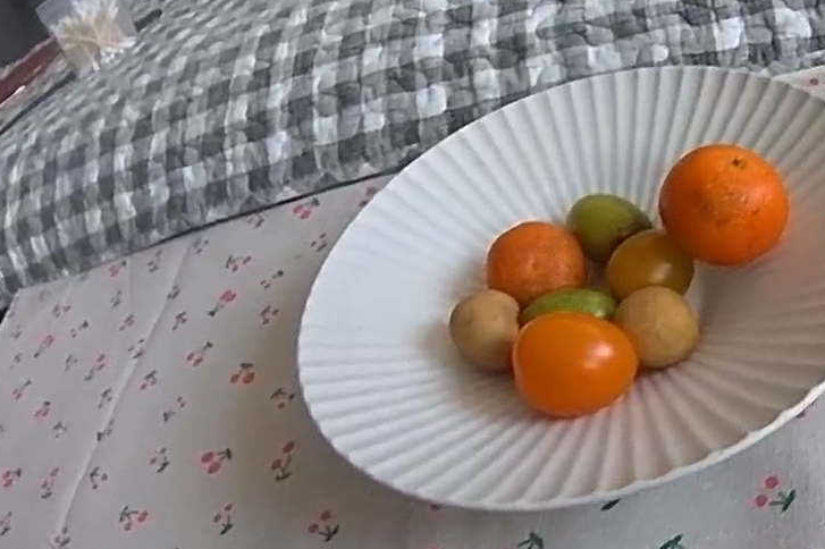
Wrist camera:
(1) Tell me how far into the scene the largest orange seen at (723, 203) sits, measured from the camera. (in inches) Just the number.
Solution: 10.2
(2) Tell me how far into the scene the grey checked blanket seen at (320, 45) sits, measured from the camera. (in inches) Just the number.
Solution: 17.9
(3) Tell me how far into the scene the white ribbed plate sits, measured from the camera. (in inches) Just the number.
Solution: 10.6
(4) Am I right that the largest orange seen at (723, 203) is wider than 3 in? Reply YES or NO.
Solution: NO
